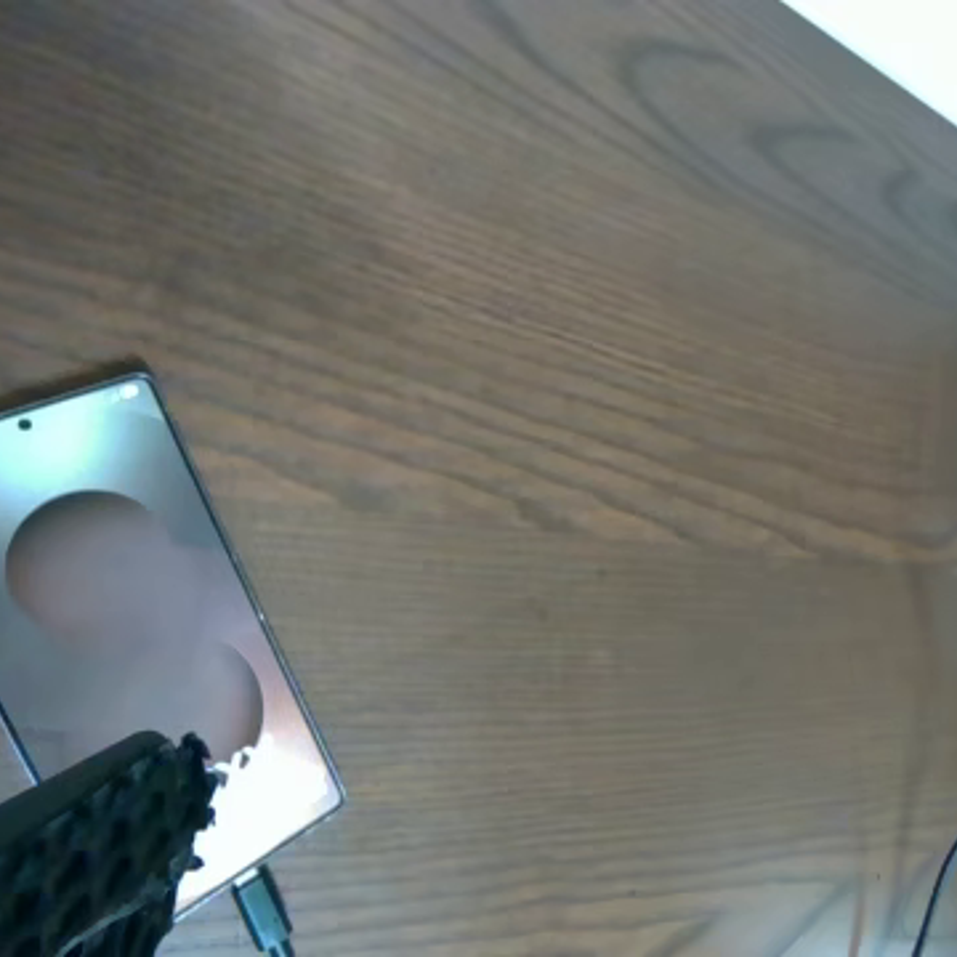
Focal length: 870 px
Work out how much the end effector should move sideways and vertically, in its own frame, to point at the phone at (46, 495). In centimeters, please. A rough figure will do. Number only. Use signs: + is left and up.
(+16, -4)
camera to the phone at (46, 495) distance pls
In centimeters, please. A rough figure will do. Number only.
26
